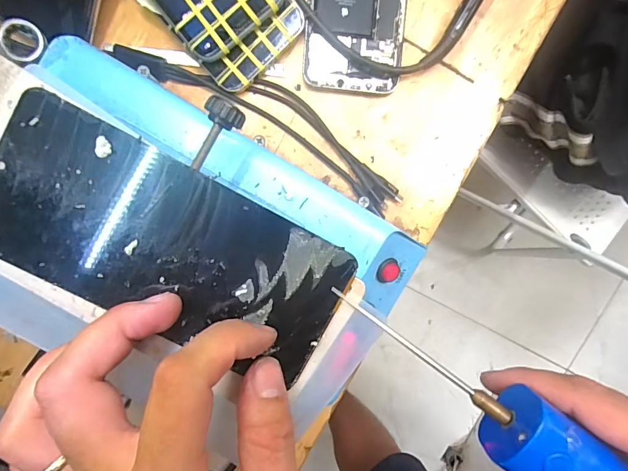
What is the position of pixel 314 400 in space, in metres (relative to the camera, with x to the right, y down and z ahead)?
(0.001, 0.078, 0.188)

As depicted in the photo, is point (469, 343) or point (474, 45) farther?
point (469, 343)

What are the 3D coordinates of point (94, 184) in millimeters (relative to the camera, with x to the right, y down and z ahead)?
(-92, -21, 172)

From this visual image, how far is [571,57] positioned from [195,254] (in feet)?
1.459

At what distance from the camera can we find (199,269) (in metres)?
0.177

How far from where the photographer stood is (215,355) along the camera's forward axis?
0.148 m

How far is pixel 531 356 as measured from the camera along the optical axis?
42.26 inches

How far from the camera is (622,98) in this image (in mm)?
393

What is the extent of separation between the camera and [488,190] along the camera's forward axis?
35.36 inches

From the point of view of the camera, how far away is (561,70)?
42.0 cm

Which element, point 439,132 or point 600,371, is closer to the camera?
point 439,132

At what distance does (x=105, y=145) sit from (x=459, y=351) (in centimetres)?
108.4

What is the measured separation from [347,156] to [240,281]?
15.9 centimetres

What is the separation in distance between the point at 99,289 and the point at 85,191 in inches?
1.66

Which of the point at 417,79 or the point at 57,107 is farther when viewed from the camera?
the point at 417,79

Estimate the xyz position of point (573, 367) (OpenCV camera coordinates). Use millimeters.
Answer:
(720, 366, 1070)

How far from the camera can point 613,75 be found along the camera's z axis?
40.2 cm

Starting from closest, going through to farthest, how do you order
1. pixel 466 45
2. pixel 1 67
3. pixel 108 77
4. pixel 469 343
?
pixel 1 67
pixel 108 77
pixel 466 45
pixel 469 343

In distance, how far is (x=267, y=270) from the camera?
0.177 metres

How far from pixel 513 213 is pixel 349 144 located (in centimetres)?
42.7

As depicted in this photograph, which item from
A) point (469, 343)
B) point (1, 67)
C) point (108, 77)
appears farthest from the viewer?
point (469, 343)

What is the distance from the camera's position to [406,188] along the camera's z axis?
310 millimetres

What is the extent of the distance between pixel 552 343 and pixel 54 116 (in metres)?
1.225
